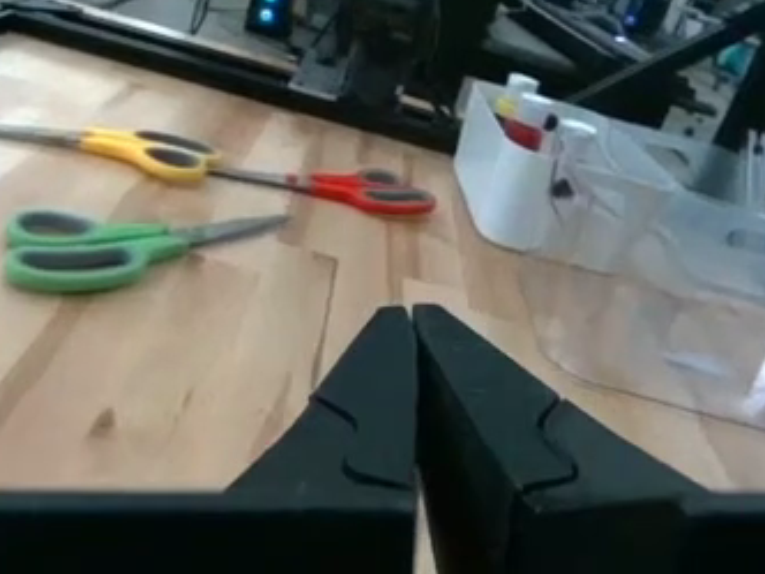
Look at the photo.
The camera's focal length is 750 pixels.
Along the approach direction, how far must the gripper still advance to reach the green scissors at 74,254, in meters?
0.259 m.
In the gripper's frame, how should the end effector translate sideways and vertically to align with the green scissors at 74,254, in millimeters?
Left 152 mm; down 102 mm.
